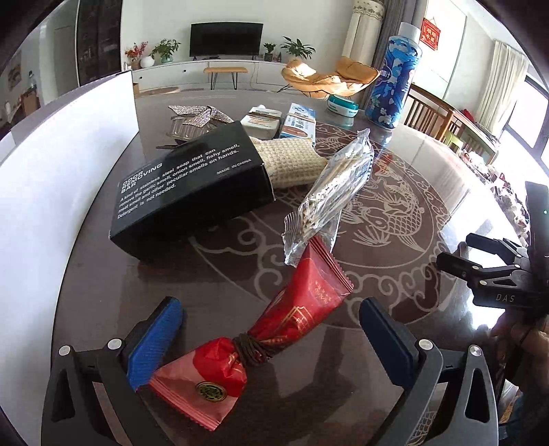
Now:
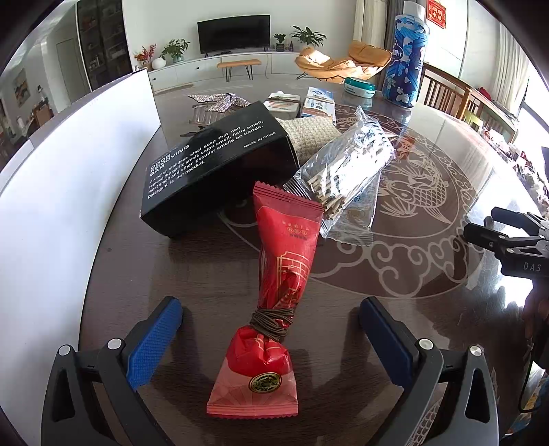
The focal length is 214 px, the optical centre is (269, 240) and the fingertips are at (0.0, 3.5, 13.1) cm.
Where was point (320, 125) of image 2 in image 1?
[298, 148]
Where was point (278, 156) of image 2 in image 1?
[252, 185]
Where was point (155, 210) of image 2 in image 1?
[125, 232]
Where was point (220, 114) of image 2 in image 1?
[198, 129]
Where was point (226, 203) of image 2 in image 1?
[197, 228]
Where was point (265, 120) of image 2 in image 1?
[241, 144]
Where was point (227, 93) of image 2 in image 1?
[207, 106]
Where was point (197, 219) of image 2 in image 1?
[166, 243]
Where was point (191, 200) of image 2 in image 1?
[161, 225]
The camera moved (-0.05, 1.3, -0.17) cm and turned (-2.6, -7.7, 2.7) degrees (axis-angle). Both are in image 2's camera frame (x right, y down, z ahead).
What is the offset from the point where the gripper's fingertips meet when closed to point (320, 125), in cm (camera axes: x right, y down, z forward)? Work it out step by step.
In image 1: (298, 148)
Lens distortion: too large to triangulate
Depth by eye ≈ 17.4 cm
Right of the camera ≈ 4.8 cm
Down from the camera ≈ -10.7 cm
Offset = (right, down, depth) - fingertips = (4.8, -10.7, 17.4) - (0.0, 3.5, 13.1) = (4.8, -14.2, 4.3) cm
Is that point where the fingertips would close? no
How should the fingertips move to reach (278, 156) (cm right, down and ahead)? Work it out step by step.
In image 1: (252, 185)
Lens distortion: too large to triangulate
Depth by eye ≈ 11.7 cm
Right of the camera ≈ 0.6 cm
Down from the camera ≈ -4.8 cm
Offset = (right, down, depth) - fingertips = (0.6, -4.8, 11.7) - (0.0, 3.5, 13.1) = (0.6, -8.3, -1.4) cm
Is that point where the fingertips would close? no
